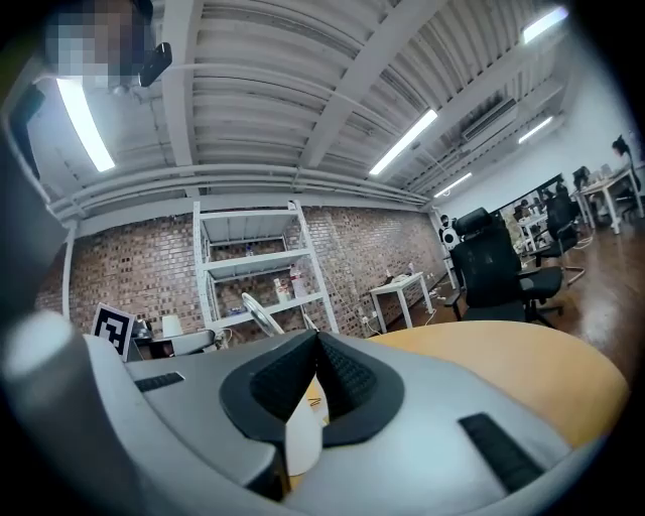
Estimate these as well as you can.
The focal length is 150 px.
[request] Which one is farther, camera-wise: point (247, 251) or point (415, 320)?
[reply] point (415, 320)
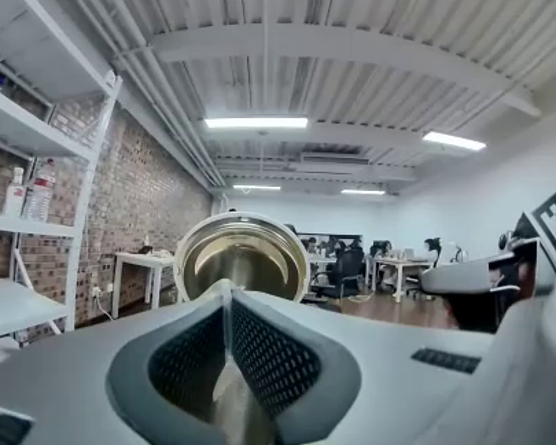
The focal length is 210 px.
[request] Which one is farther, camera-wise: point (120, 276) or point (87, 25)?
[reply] point (120, 276)
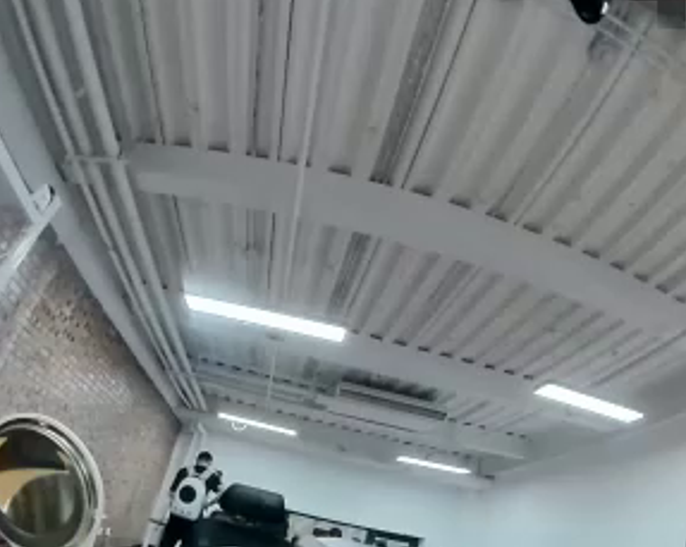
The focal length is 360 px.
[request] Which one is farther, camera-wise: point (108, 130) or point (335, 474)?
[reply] point (335, 474)
